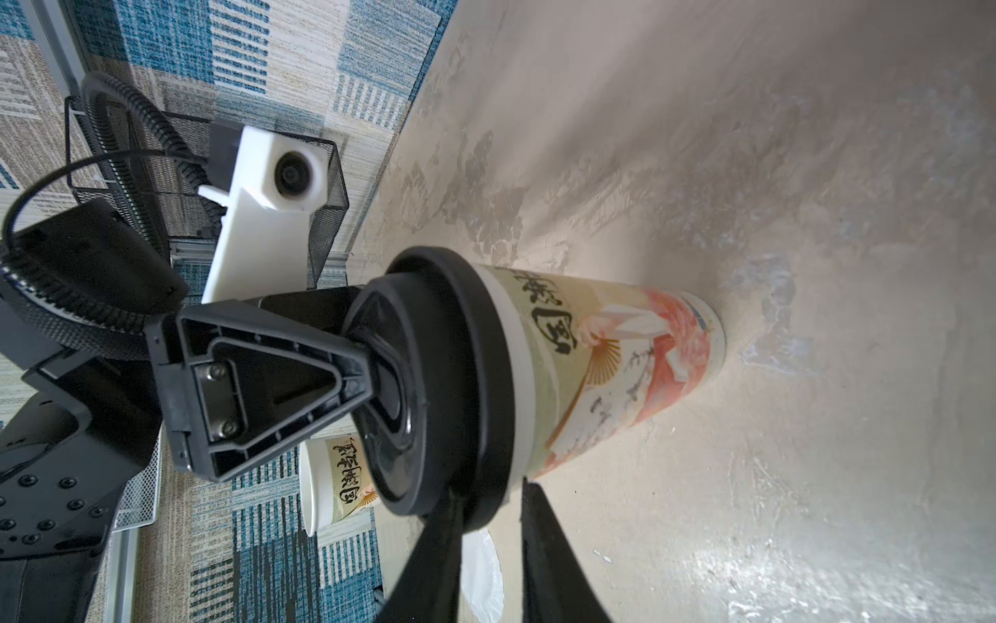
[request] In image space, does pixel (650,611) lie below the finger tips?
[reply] Yes.
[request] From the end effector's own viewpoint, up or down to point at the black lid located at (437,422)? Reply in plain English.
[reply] Up from the camera's view.
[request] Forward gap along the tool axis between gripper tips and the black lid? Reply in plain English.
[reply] About 6 mm.
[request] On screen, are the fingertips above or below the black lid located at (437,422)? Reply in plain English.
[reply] In the shot, the fingertips are below the black lid located at (437,422).
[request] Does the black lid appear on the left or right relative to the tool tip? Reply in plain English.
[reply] Hmm, left.
